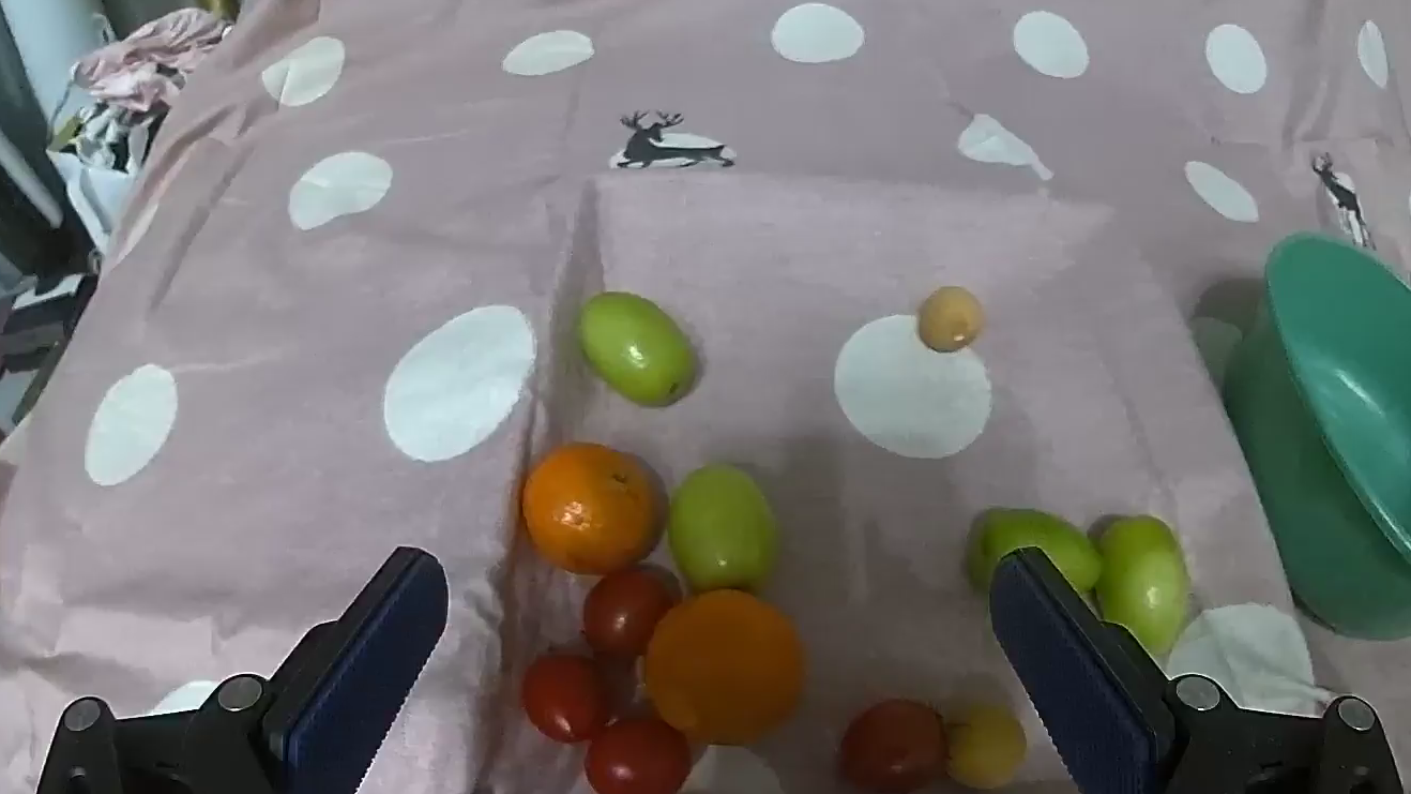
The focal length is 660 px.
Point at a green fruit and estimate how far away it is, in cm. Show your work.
Position in the image: (628, 338)
Opposite edges: (588, 300), (683, 395)
Apparent size = sqrt((683 - 588)^2 + (395 - 300)^2) = 134 px
True size: about 5.2 cm
Depth = focal length * true size / apparent size = 660 * 5.2 / 134 = 25.6 cm
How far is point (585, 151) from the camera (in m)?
0.365
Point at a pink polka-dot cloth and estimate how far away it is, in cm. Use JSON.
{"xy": [777, 72], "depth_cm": 43.0}
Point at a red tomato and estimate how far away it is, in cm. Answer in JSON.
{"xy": [634, 763], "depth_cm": 15.6}
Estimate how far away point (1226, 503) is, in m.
0.197
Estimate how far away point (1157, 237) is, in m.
0.333
